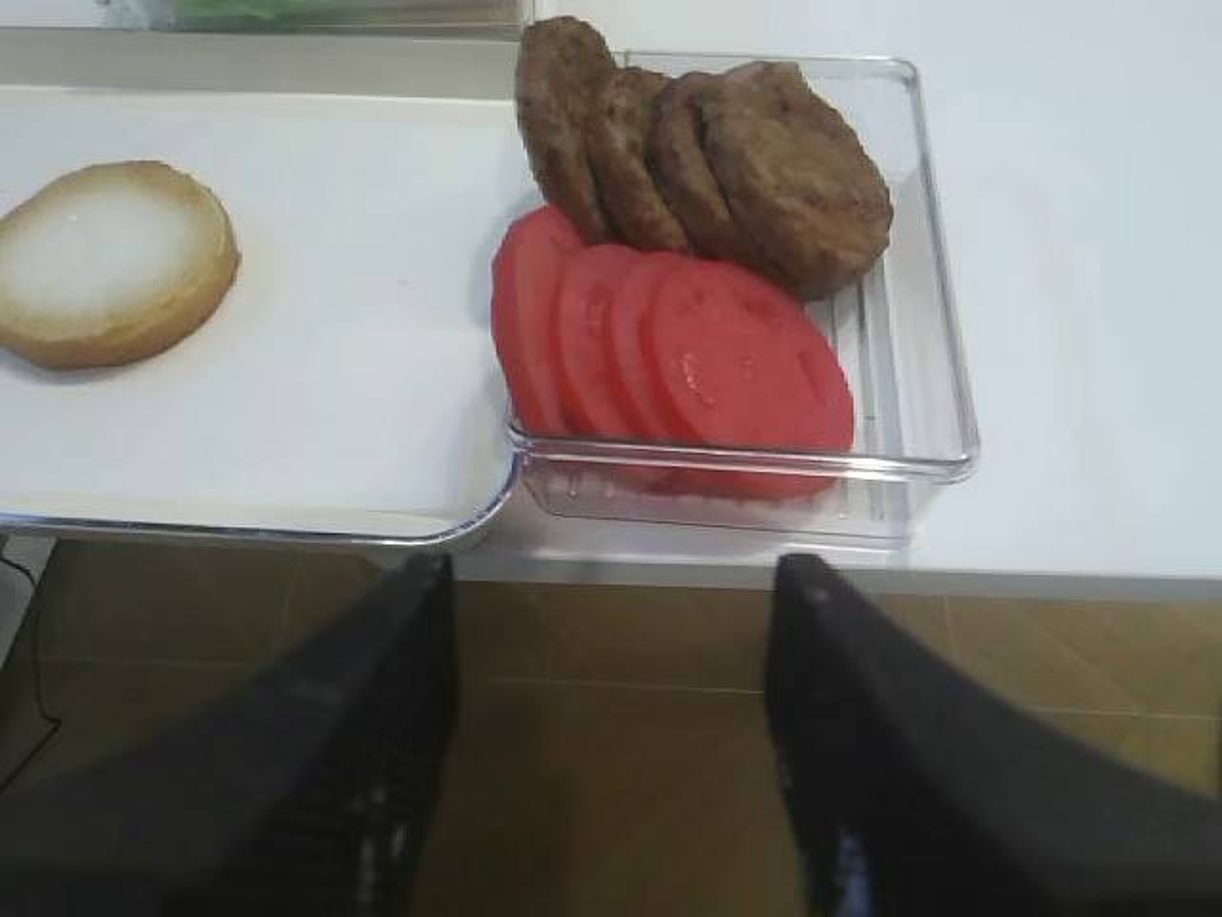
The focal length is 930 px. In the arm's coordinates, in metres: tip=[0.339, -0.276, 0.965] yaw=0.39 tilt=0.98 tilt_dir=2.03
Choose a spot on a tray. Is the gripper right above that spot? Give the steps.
Tray: at (329, 411)
Where the gripper would land: (664, 846)
Offset right in the image ≈ -0.113 m
Offset up in the image ≈ 0.139 m
Image right, in the arm's axes = (cos(yaw), sin(yaw)) = (cos(0.39), sin(0.39)) = (0.925, 0.380)
Image up, in the arm's axes = (-sin(yaw), cos(yaw)) = (-0.380, 0.925)
Move = offset right · image right + offset up · image up = -0.113 · (0.925, 0.380) + 0.139 · (-0.380, 0.925) = (-0.157, 0.086) m
Goal = tip + move = (0.339, -0.276) + (-0.157, 0.086) = (0.182, -0.190) m
Length of the move = √((-0.157)² + 0.086²) = 0.179 m
Lined up (within 0.02 m)? 0.179 ≥ 0.02, so no
